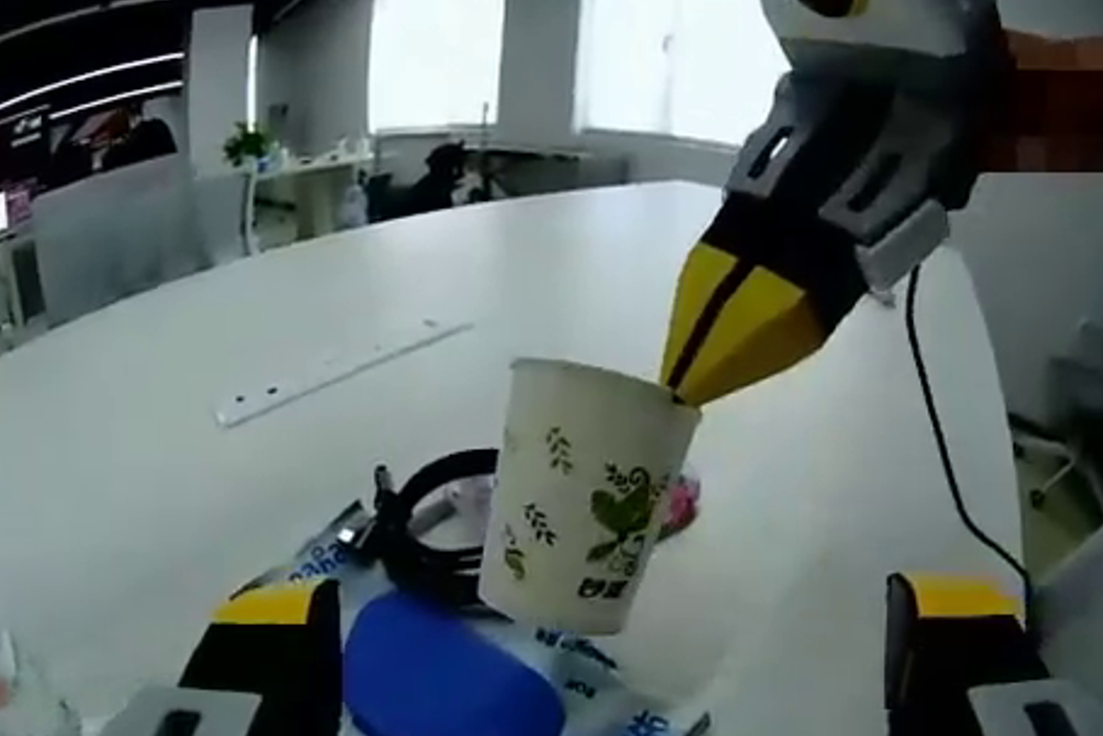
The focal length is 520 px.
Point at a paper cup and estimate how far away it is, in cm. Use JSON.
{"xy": [598, 438], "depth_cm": 14.6}
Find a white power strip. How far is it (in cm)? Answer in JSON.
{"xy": [338, 365], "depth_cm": 45.4}
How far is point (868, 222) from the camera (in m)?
0.12
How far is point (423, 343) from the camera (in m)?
0.51
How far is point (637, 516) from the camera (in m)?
0.15
